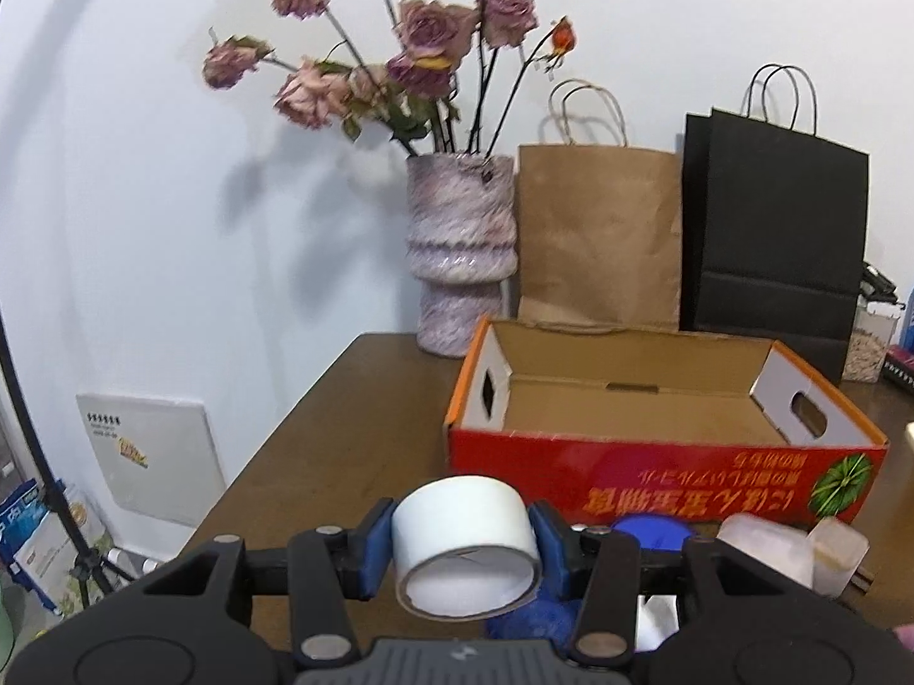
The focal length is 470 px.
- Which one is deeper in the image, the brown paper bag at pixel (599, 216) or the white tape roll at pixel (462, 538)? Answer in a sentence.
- Measured from the camera, the farther of the white tape roll at pixel (462, 538) and the brown paper bag at pixel (599, 216) is the brown paper bag.
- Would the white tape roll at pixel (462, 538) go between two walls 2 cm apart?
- no
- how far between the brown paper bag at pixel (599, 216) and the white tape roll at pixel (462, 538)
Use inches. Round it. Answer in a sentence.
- Measured point to point, the brown paper bag at pixel (599, 216) and the white tape roll at pixel (462, 538) are 20 in apart.
